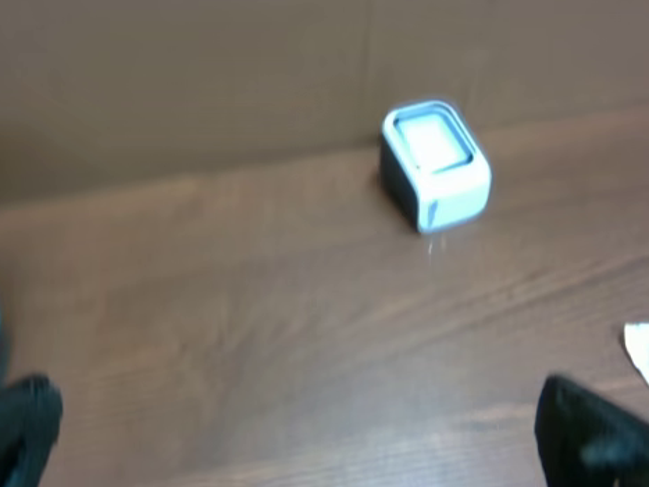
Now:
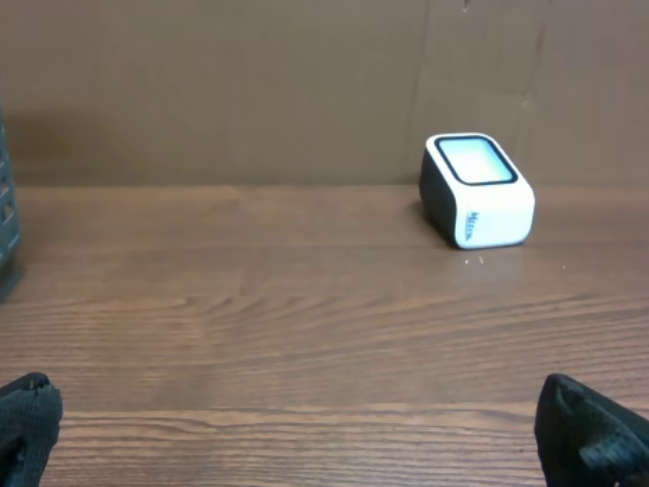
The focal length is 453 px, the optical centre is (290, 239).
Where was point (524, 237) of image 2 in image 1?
[481, 210]
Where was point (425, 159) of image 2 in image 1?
[385, 146]
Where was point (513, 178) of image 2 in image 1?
[470, 158]
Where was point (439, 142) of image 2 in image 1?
[398, 123]
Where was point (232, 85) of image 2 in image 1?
[168, 77]
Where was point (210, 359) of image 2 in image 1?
[219, 412]
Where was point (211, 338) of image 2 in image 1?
[214, 388]
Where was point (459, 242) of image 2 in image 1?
[422, 230]
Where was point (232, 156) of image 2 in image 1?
[182, 146]
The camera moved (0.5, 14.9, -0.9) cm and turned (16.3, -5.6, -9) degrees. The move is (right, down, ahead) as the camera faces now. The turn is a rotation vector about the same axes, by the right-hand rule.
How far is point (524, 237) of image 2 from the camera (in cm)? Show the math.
Same point in image 1: (481, 210)
Lens distortion: small
Corrected for the turn = (481, 210) rotated by (-16.3, 5.6, 9) degrees = (535, 379)
Parallax in y = 379 − 237 = 142 px
Pixels from centre = 379 − 239 = 140 px
Depth = (focal length × move down − pixels from centre × move ahead) ÷ parallax = (453 × 14.9 − 140 × (-0.9)) ÷ 142 = (6749.7 − (-126)) ÷ 142 = 6875.7 ÷ 142 = 48.4 cm
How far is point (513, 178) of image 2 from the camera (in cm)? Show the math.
Same point in image 1: (470, 158)
Lens distortion: small
Corrected for the turn = (470, 158) rotated by (-16.3, 5.6, 9) degrees = (524, 321)
Parallax in y = 321 − 178 = 143 px
Pixels from centre = 321 − 239 = 82 px
Depth = (focal length × move down − pixels from centre × move ahead) ÷ parallax = (453 × 14.9 − 82 × (-0.9)) ÷ 143 = (6749.7 − (-73.8)) ÷ 143 = 6823.5 ÷ 143 = 47.7 cm
